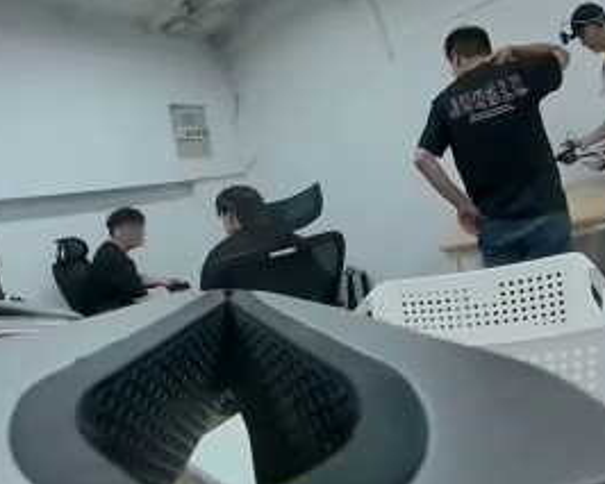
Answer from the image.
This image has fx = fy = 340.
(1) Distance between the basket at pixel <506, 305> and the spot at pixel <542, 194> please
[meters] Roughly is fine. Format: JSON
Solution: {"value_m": 0.8}
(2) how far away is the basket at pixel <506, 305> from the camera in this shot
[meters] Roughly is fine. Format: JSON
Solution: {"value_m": 0.6}
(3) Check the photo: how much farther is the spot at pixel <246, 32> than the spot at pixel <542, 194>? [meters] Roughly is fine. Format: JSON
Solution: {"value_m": 2.1}
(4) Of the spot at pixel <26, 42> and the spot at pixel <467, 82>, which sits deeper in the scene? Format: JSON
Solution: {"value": "spot at pixel <26, 42>"}
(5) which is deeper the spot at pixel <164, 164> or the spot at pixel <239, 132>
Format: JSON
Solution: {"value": "spot at pixel <239, 132>"}
